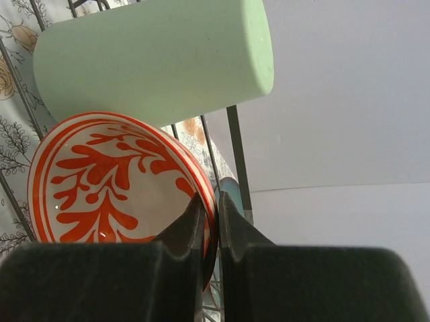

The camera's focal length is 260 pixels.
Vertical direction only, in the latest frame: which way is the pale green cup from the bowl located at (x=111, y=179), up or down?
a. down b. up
b

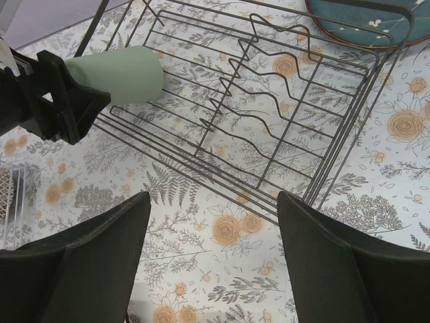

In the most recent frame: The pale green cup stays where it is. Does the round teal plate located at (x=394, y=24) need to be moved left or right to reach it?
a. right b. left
b

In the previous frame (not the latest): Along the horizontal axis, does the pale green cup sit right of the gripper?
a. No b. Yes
a

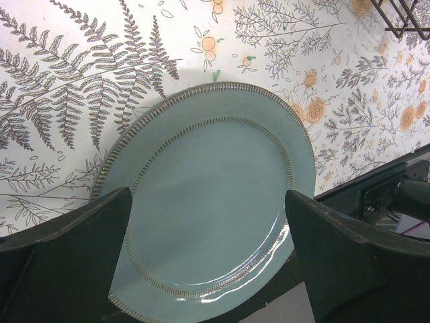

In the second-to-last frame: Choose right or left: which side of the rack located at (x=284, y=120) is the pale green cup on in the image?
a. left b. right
a

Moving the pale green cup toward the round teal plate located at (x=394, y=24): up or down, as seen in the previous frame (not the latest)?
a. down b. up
b

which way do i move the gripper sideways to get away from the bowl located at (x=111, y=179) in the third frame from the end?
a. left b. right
b

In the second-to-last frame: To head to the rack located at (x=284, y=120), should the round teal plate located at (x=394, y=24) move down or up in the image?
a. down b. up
a

